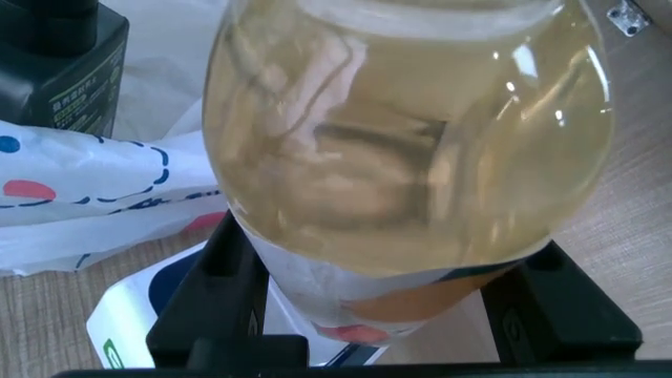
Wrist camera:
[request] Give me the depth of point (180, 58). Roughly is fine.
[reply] 10in.
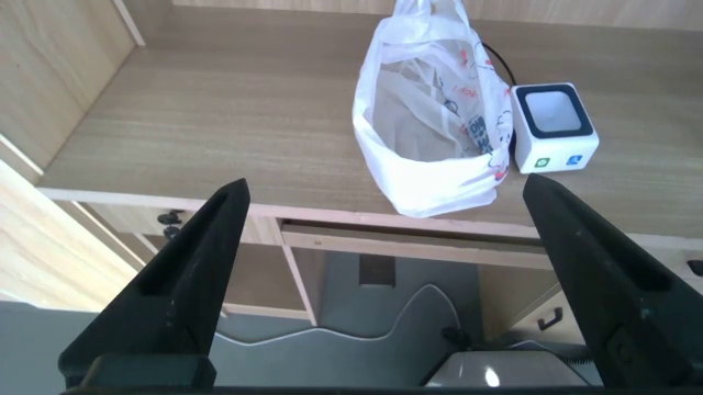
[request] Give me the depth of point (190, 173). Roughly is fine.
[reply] 19in.
